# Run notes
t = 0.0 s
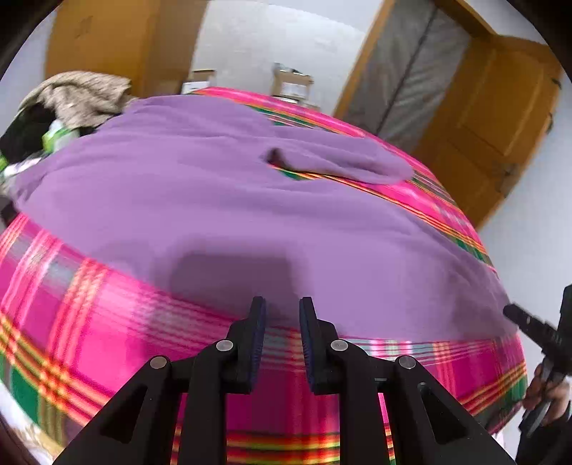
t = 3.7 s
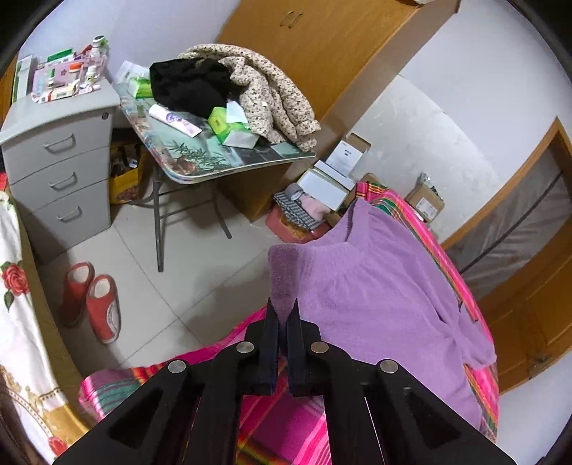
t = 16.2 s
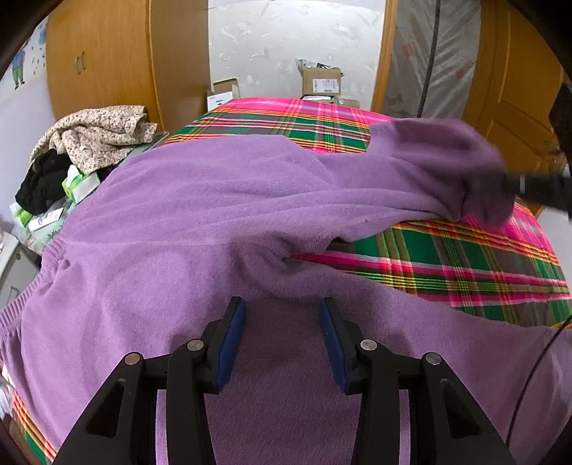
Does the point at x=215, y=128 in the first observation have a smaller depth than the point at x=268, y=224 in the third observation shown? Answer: no
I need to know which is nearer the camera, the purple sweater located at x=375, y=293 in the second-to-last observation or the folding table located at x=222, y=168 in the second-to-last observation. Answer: purple sweater
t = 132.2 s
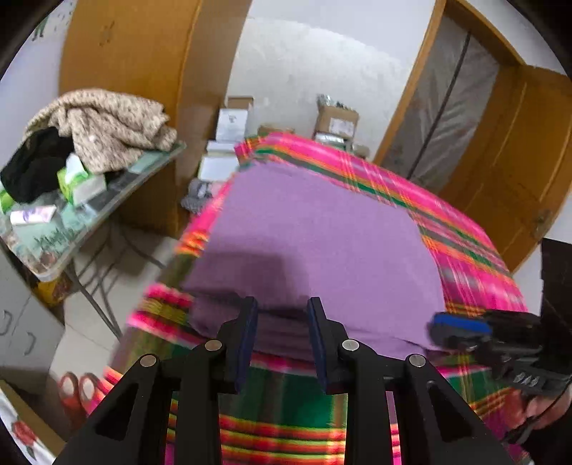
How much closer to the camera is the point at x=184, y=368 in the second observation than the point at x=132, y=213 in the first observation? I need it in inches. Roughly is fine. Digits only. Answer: 3
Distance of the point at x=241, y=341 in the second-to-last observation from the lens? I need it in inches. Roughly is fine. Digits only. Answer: 4
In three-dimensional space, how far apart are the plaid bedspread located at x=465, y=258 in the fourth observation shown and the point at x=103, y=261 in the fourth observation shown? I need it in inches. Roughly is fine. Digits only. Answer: 53
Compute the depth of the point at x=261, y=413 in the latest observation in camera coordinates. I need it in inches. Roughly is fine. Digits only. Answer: 4
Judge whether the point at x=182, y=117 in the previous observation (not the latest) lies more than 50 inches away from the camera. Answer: no
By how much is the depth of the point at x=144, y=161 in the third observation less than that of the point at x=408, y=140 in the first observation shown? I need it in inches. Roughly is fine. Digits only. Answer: 51
